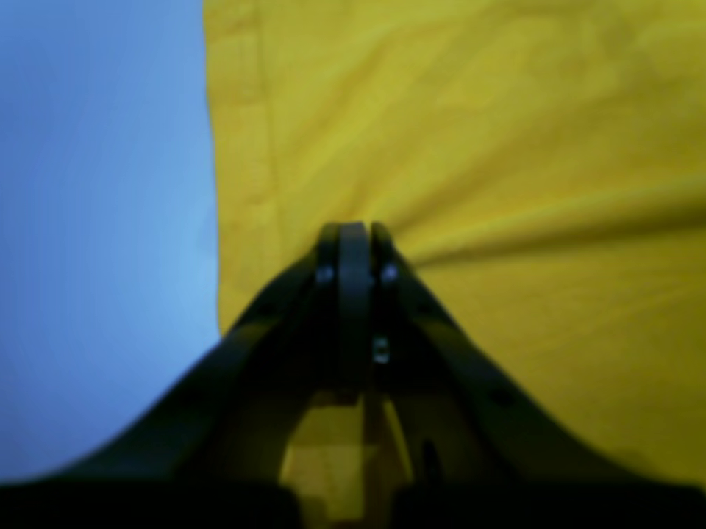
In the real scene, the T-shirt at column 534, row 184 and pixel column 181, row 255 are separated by 12 centimetres, point to point.
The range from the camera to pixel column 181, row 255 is 13 centimetres.
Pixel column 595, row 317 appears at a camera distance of 13 centimetres.
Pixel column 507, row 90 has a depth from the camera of 14 centimetres.
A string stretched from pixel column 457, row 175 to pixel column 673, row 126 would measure 8 centimetres.
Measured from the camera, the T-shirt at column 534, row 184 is 14 centimetres away.
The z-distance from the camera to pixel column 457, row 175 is 14 centimetres.
